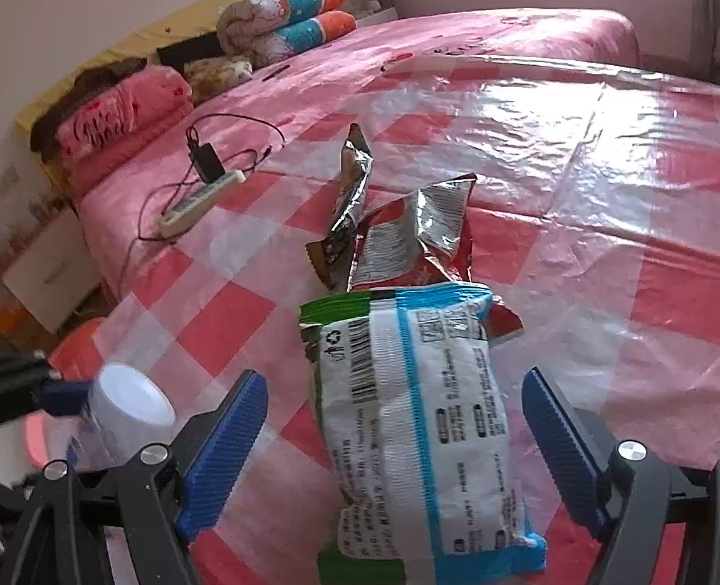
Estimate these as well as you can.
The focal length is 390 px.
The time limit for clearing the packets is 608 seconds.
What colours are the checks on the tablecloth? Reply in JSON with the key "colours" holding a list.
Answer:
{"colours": ["red", "white"]}
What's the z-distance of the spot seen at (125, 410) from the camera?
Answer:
It's 0.119 m away.
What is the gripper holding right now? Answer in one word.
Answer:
Nothing
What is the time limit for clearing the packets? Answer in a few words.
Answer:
608 seconds
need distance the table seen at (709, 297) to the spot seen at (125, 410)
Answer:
Around 0.245 m, point to point.
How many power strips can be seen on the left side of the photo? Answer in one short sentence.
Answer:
There is one power strip.
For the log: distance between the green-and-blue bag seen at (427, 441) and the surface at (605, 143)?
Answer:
Somewhere around 0.234 m.
